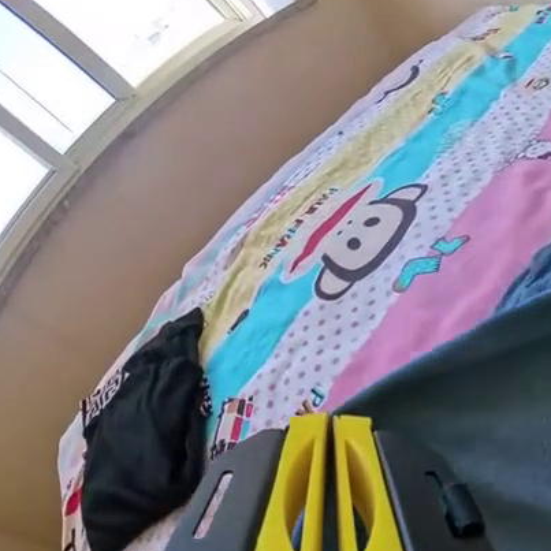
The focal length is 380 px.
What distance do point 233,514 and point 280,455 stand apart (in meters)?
0.024

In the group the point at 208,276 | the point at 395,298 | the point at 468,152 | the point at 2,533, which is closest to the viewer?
the point at 395,298

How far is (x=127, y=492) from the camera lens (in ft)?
1.198

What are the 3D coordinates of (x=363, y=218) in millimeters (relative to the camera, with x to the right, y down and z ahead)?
(111, -78, 506)

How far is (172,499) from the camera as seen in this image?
342 millimetres

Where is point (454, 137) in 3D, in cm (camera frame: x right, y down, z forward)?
(24.5, -21.7, 52.7)

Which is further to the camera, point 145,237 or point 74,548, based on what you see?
point 145,237

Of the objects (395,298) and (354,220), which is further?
(354,220)

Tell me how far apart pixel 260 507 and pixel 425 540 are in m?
0.038

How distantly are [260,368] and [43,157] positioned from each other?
1086mm

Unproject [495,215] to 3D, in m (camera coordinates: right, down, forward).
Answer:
(0.220, -0.077, 0.367)

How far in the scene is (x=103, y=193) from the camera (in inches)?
41.39

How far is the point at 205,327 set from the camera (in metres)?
0.562

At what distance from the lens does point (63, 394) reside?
1.048 meters

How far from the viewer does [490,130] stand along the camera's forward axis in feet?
1.613

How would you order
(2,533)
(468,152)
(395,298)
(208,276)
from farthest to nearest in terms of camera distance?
1. (2,533)
2. (208,276)
3. (468,152)
4. (395,298)

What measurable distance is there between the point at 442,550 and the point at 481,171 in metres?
0.471

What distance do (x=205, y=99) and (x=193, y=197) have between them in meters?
0.302

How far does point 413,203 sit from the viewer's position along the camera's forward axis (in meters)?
0.465

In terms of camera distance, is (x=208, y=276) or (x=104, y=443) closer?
(x=104, y=443)

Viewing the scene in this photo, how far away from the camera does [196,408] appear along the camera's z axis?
422 mm

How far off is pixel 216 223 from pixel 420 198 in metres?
0.804

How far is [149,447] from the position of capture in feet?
1.280
